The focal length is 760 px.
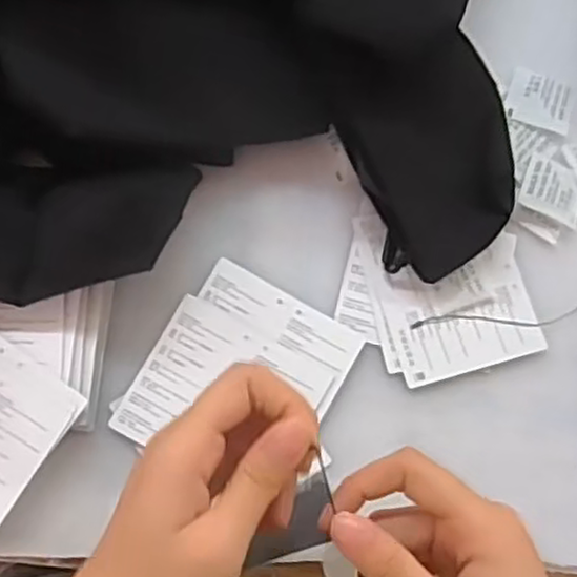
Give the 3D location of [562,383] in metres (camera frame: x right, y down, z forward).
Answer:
(0.167, 0.058, 0.454)

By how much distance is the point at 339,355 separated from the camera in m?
0.445

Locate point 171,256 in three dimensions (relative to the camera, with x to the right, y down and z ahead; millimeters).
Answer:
(-68, -17, 457)

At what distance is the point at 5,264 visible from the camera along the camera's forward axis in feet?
1.334

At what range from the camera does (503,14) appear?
20.65 inches

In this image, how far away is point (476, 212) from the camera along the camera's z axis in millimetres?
451

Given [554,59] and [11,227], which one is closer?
[11,227]

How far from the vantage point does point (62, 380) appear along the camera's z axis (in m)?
0.415

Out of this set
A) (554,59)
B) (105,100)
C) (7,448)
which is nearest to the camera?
(7,448)

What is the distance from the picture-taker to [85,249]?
1.321 ft

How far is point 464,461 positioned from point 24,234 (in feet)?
0.914

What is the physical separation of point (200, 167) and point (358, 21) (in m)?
0.121

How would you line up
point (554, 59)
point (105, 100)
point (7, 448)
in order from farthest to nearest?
point (554, 59)
point (105, 100)
point (7, 448)

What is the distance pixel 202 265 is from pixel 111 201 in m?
0.074

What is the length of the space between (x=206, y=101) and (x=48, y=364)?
178mm

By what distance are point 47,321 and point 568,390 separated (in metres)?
0.307

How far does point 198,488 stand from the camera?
273mm

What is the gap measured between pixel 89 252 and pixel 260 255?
0.349 feet

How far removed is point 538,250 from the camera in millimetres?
477

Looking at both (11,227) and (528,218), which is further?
(528,218)

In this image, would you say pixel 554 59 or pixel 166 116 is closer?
pixel 166 116

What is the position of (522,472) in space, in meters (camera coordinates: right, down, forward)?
(0.141, 0.111, 0.443)

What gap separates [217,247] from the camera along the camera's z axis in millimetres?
463
